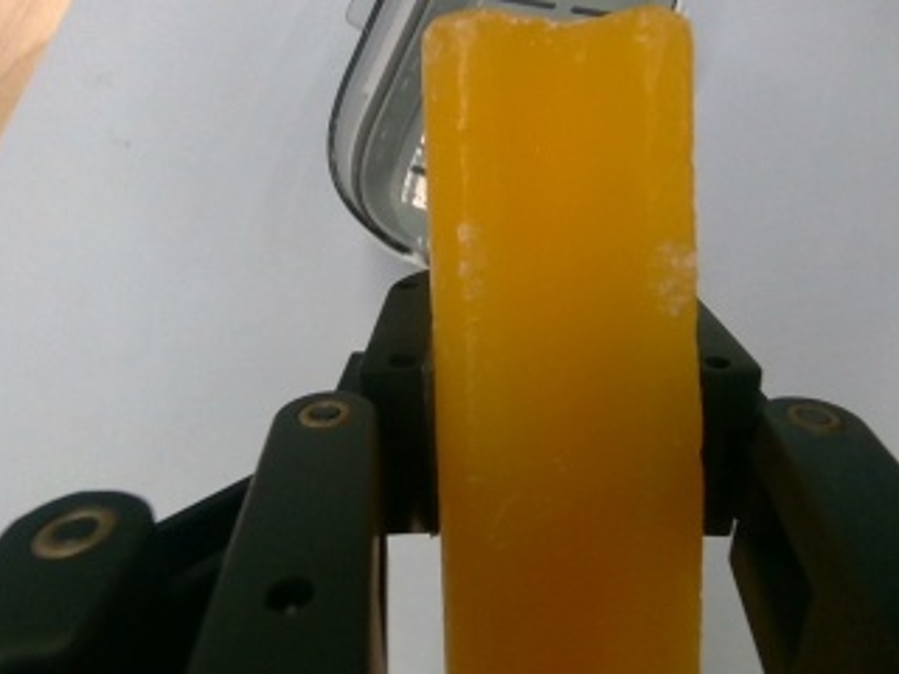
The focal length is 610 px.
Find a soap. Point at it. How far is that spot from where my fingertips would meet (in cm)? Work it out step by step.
Where the fingertips would meet: pixel (521, 310), depth ≈ 10.8 cm
Soap: pixel (557, 99), depth ≈ 7.2 cm
Forward = object depth - fingertip depth = 7.2 - 10.8 = -3.6 cm
Right of the fingertips ≈ 0.3 cm
Down from the fingertips ≈ -2.4 cm
Total distance = sqrt(forward^2 + right^2 + down^2) = sqrt((-3.6)^2 + 0.3^2 + (-2.4)^2) = 4.3 cm
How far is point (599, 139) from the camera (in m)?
0.07
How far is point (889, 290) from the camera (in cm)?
21.7
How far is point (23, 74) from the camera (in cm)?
28.0
